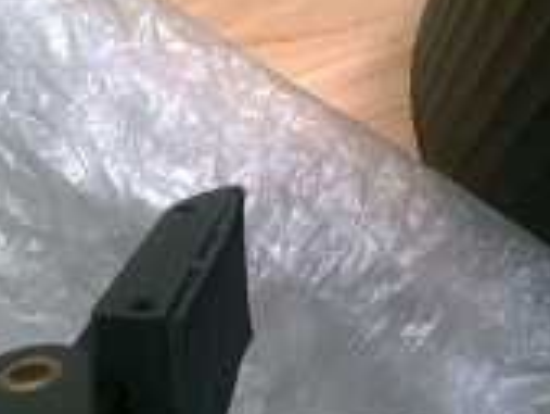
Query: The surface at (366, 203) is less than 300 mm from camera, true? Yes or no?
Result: Yes.
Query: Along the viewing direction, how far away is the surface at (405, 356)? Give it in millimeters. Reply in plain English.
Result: Along the camera's viewing axis, the surface at (405, 356) is 130 mm out.
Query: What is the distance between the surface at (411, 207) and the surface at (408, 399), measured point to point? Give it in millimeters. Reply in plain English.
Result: The surface at (408, 399) lies at a distance from the surface at (411, 207) of about 36 mm.
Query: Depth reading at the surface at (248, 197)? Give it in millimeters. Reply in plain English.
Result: The depth of the surface at (248, 197) is 140 mm.
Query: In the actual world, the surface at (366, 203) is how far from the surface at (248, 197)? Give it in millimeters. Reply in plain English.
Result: The segment joining the surface at (366, 203) and the surface at (248, 197) has a length of 23 mm.
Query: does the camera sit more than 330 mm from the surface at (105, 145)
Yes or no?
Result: No.
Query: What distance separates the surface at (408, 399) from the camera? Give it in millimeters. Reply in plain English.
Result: As far as I can tell, the surface at (408, 399) is 128 mm from the camera.
